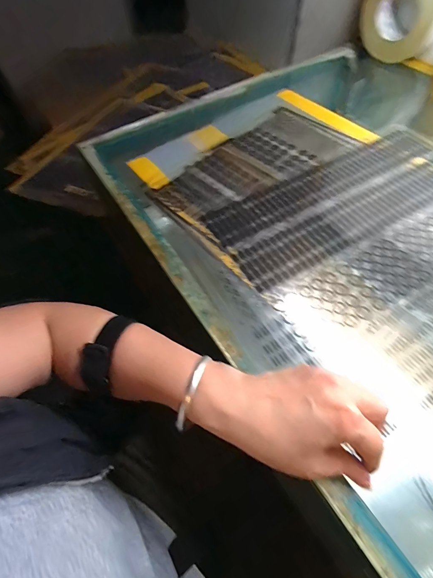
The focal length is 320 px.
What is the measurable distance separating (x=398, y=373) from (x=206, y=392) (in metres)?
0.185

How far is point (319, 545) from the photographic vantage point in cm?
40.0

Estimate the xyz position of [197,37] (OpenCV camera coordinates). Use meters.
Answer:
(-0.066, -0.854, 1.053)

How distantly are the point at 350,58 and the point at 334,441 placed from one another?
0.768 metres

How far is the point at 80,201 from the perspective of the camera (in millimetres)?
813

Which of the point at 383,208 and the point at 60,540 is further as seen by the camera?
the point at 383,208

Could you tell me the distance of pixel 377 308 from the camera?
0.334 meters

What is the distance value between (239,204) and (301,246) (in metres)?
0.103

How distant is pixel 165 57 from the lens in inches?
41.58

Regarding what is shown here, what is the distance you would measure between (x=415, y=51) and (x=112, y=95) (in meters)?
0.802

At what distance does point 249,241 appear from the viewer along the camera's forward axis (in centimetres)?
38.4

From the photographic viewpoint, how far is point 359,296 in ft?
1.122

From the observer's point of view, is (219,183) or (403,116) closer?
(219,183)

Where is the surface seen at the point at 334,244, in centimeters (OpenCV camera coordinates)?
(13.7, -5.3, 37.8)

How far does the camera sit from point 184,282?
361 mm

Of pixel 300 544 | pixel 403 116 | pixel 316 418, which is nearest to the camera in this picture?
pixel 316 418

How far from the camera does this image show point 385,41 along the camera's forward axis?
0.611 meters

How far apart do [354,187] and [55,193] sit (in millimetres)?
690

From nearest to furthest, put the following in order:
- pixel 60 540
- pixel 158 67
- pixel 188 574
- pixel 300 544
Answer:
pixel 60 540 → pixel 188 574 → pixel 300 544 → pixel 158 67

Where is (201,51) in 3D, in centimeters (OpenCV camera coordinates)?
(-5.5, -83.4, 109.0)

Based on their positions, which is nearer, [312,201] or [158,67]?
[312,201]

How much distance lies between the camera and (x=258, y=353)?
312 mm

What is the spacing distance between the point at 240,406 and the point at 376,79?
0.850 meters
